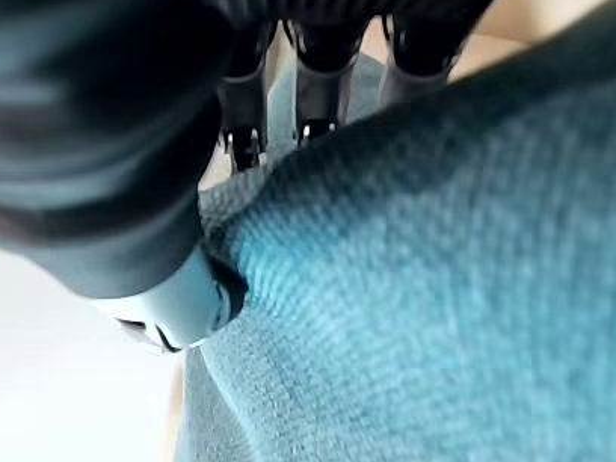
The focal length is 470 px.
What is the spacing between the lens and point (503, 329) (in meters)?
0.084

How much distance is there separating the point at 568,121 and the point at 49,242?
0.235 ft

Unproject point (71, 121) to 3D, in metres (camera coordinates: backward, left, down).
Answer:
(-0.051, 0.026, -0.012)

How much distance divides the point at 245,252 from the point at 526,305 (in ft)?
0.178

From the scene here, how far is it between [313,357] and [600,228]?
5.9 cm

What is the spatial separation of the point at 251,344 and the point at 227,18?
7.9 cm

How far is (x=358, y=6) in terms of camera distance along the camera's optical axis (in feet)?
0.279

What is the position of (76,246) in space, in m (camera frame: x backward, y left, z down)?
(-0.065, 0.034, 0.002)

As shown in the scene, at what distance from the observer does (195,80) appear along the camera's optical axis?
0.196 feet

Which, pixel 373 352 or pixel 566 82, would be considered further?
pixel 373 352

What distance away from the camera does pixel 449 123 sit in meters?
0.082

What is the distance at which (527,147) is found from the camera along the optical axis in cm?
7.2

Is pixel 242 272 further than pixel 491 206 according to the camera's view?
Yes

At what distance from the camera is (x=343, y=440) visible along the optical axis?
10.8cm

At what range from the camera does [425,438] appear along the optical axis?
97mm

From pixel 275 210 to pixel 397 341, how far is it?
0.117 ft

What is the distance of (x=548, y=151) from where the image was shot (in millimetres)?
71

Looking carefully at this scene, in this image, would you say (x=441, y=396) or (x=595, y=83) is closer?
(x=595, y=83)

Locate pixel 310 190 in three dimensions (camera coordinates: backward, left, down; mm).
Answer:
(-96, 0, -8)

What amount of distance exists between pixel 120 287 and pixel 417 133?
0.056m

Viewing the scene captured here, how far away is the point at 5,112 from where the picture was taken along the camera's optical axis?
50 millimetres
